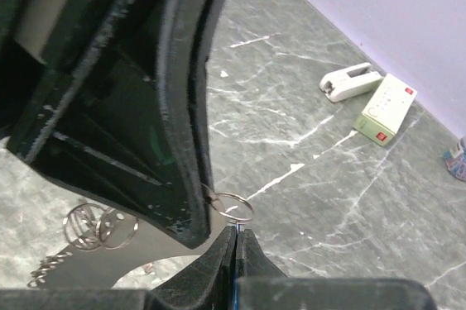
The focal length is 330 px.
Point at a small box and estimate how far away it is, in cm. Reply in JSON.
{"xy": [380, 121], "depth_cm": 45.3}
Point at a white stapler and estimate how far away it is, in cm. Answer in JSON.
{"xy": [348, 82], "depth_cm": 48.8}
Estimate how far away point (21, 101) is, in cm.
11.3
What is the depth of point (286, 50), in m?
0.54
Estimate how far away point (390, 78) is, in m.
0.50
